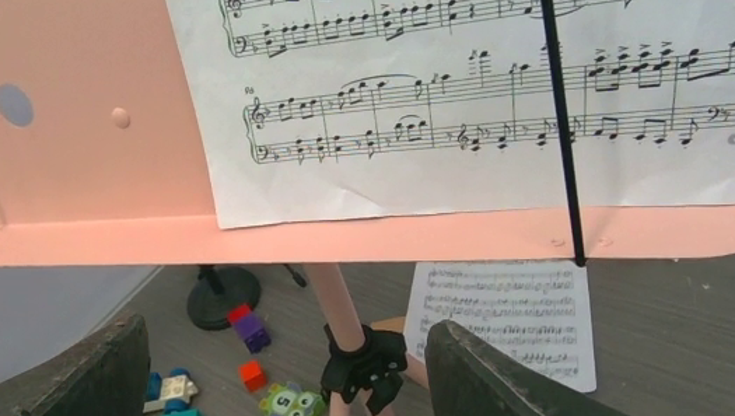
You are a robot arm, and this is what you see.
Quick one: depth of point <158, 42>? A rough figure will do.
0.22 meters
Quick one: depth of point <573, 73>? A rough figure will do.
0.20 meters
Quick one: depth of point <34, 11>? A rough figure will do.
0.23 meters
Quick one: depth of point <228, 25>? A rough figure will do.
0.21 meters
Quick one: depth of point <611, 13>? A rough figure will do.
0.19 meters
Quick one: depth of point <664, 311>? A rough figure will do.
0.70 meters
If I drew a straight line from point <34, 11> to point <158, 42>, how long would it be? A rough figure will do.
0.06 meters
